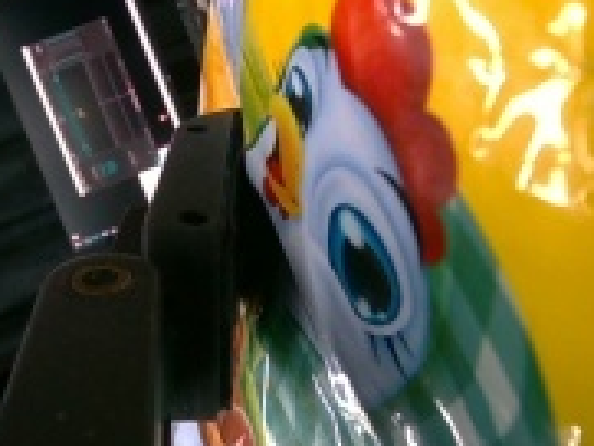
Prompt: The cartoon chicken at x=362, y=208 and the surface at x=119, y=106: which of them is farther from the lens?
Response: the surface at x=119, y=106

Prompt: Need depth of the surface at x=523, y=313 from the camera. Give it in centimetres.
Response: 6.1 centimetres

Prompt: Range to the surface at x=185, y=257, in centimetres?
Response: 8.8 centimetres

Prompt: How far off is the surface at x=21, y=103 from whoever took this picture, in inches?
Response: 68.8 inches

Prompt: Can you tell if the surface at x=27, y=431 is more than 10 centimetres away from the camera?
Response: no

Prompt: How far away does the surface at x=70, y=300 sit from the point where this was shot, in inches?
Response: 3.0 inches

